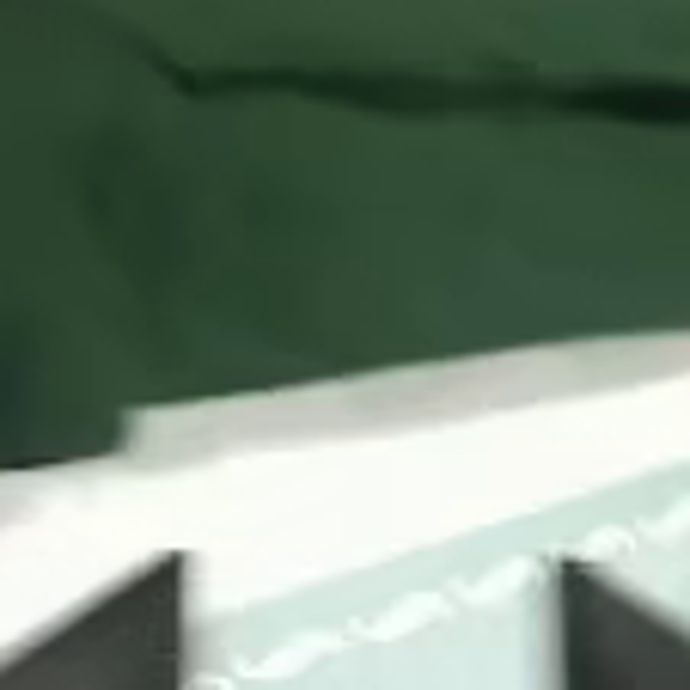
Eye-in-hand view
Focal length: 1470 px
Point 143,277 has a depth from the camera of 36.2 centimeters.
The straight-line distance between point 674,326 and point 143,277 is 17.4 centimeters.
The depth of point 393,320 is 39.6 centimeters.
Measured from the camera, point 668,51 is 44.0 centimeters away.
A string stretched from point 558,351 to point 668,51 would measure 9.8 centimeters.
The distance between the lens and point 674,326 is 44.8 centimeters.
